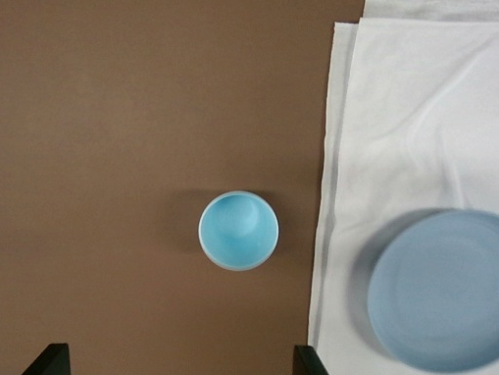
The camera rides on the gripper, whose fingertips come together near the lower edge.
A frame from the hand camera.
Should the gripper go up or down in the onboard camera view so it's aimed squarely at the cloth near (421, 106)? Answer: Up
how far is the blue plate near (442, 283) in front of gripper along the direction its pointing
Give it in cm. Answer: 27.6 cm
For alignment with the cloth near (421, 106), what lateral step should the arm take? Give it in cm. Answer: Right: 24.4 cm
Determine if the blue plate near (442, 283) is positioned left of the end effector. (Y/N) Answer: N
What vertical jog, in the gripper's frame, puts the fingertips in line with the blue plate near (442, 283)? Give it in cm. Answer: Down: 3.2 cm
